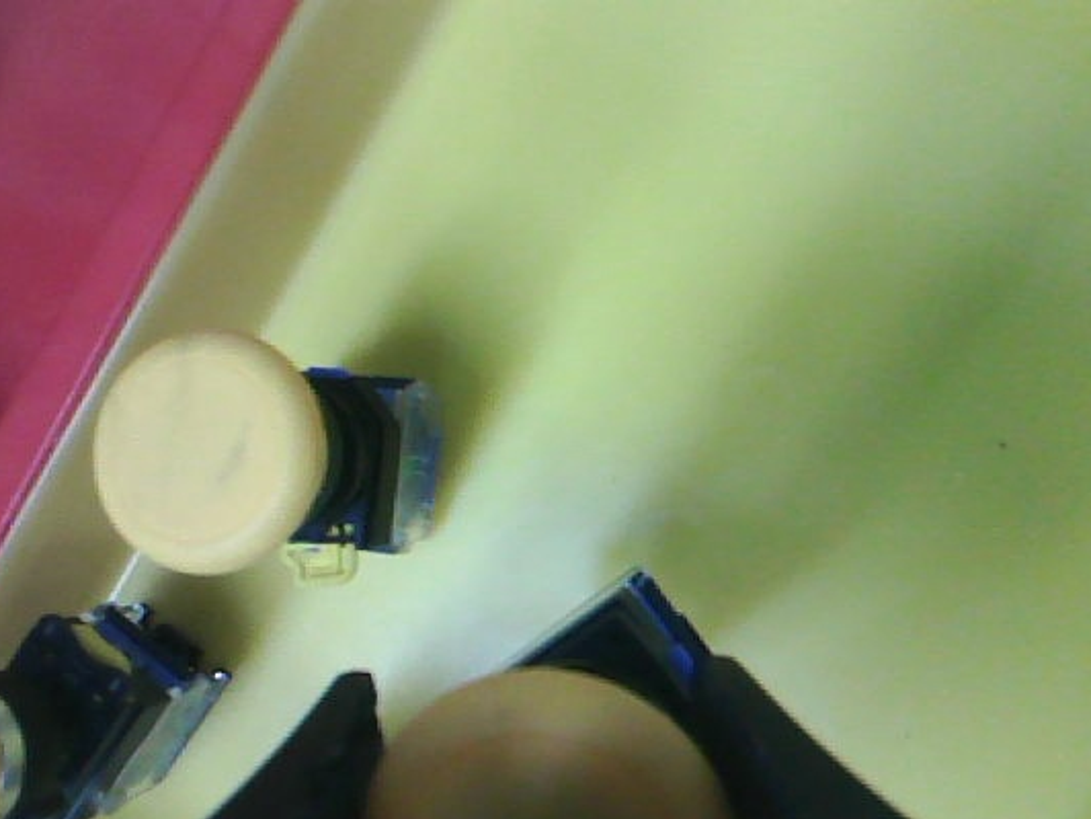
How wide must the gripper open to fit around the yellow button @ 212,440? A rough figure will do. 38 millimetres
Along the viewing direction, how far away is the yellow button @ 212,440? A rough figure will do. 162 millimetres
